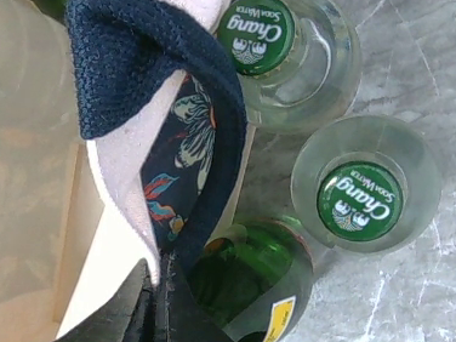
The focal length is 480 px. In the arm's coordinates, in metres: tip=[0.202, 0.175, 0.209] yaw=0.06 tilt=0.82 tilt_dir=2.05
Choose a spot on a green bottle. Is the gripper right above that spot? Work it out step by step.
Green bottle: at (251, 280)
Spot straight below the gripper: (287, 199)
Gap right in the picture ≈ 0.004 m
Gap up in the picture ≈ -0.029 m
Picture right, in the arm's axes = (cos(yaw), sin(yaw)) = (cos(0.06), sin(0.06)) = (0.998, 0.060)
Picture up, in the arm's axes = (-sin(yaw), cos(yaw)) = (-0.060, 0.998)
Move = gap right · picture right + gap up · picture up = 0.004 · (0.998, 0.060) + (-0.029) · (-0.060, 0.998) = (0.006, -0.029) m
New position = tip + move = (0.202, 0.175) + (0.006, -0.029) = (0.208, 0.146) m
Length of the move = √(0.006² + (-0.029)²) = 0.030 m
Lined up (within 0.02 m)? 0.030 ≥ 0.02, so no
